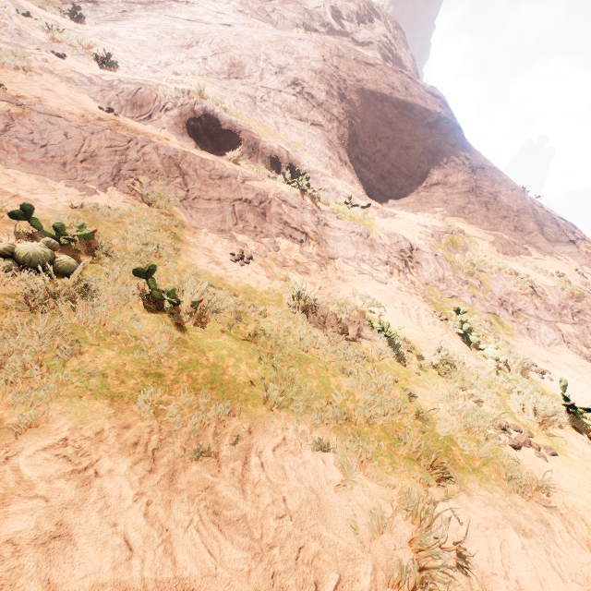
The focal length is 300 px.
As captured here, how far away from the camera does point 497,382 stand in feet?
16.5

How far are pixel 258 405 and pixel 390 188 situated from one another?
584 inches

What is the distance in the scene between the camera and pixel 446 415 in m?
3.51

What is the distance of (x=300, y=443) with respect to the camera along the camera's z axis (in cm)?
226

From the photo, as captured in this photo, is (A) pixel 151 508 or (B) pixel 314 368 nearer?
(A) pixel 151 508

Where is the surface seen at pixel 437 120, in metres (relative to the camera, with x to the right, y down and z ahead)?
(7.94, -9.80, 16.55)

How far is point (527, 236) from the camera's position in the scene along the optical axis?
1441 cm

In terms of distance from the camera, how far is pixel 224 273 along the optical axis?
15.6ft

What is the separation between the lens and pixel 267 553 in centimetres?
156

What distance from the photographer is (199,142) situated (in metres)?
8.44

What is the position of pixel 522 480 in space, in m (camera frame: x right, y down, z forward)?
(2.14, 1.75, 2.79)

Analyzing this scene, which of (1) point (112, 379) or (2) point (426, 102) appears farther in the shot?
(2) point (426, 102)

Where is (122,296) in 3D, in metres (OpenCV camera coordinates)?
(-1.88, 0.02, 3.21)

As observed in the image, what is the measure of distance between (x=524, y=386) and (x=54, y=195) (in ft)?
28.5

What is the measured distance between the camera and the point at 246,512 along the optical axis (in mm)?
1699

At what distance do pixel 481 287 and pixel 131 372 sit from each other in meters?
9.64

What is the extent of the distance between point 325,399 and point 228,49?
1538 cm

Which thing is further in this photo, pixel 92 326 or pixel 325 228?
pixel 325 228

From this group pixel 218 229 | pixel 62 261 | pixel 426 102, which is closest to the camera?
pixel 62 261

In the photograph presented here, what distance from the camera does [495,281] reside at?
9508mm

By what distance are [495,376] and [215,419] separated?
5.08 m

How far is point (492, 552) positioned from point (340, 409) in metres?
1.41

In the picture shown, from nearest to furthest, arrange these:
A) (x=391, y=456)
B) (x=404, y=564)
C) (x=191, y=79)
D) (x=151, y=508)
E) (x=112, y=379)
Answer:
(x=151, y=508)
(x=404, y=564)
(x=112, y=379)
(x=391, y=456)
(x=191, y=79)
